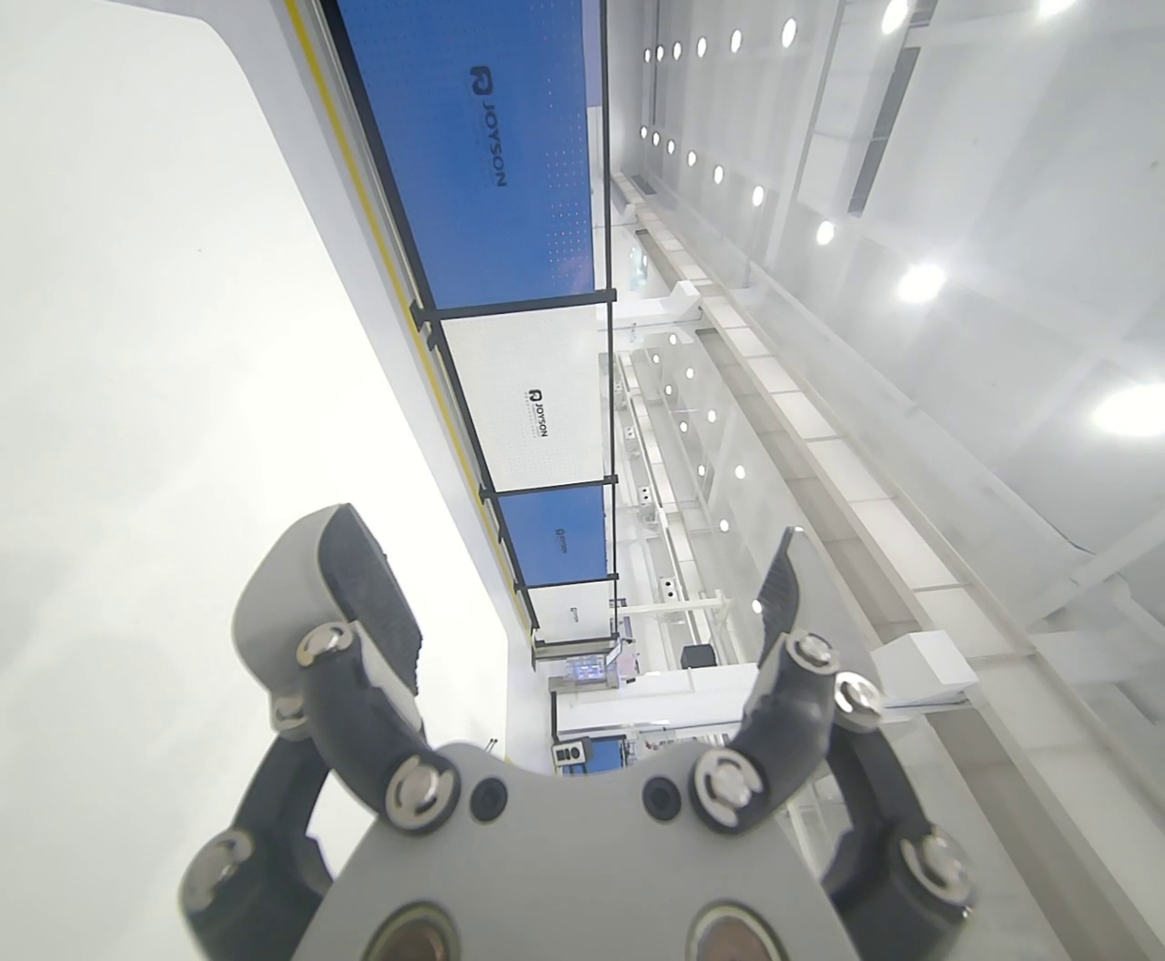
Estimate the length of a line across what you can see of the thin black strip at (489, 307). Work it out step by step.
Actual span ≈ 96.7 cm
Edges: (414, 316), (616, 294)
Span in pixels = √((616 - 414)² + (316 - 294)²) = 203 px
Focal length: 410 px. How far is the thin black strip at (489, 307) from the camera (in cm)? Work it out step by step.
Depth = focal length × actual span / span in pixels = 410 × 96.7 / 203 = 195.3 cm
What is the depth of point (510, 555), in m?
3.372
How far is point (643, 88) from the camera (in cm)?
700.8
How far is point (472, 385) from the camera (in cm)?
224.7
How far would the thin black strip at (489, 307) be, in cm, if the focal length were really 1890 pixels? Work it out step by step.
Depth = focal length × actual span / span in pixels = 1890 × 96.7 / 203 = 900.3 cm
